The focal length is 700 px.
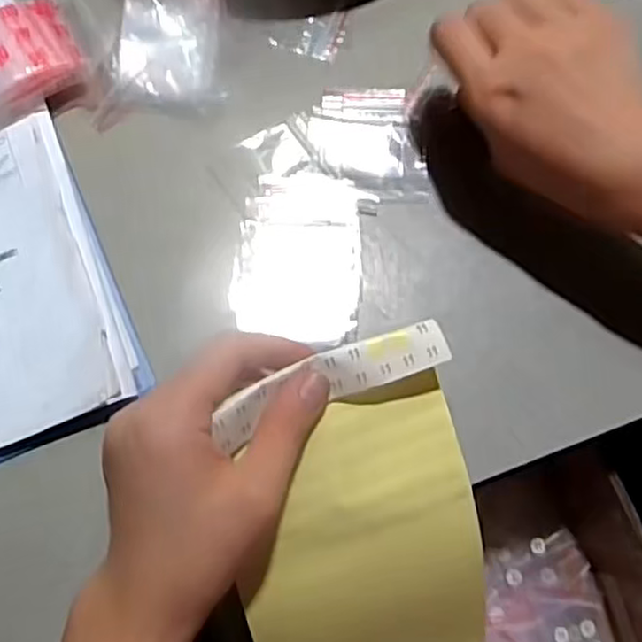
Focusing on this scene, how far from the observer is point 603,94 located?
1.060 feet

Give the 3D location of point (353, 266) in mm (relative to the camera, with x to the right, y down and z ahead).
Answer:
(18, -30, 386)

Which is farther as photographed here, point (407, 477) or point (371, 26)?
point (371, 26)

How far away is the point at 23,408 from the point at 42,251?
0.275ft

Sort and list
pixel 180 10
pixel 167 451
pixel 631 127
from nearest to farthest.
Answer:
pixel 167 451, pixel 631 127, pixel 180 10

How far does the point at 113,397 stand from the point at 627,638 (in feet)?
1.175

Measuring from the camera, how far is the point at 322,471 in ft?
1.092

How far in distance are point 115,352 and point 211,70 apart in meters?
0.176

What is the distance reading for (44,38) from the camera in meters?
0.387

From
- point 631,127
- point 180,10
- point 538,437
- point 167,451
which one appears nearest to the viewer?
point 167,451

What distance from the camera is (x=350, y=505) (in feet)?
1.101

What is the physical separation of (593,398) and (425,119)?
182mm

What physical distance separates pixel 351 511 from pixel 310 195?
17.3 centimetres

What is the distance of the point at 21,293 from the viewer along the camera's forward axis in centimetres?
36.1

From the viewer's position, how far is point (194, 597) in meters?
0.281

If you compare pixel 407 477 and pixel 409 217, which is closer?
pixel 407 477

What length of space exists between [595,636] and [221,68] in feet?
1.404

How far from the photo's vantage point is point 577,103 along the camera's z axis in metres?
0.323

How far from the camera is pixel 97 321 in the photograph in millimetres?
356

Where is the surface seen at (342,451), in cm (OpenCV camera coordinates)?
(1.0, 6.2, 33.6)

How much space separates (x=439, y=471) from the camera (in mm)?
349

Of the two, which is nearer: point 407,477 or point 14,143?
point 407,477

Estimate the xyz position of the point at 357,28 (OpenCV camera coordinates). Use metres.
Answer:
(0.022, -0.179, 0.431)
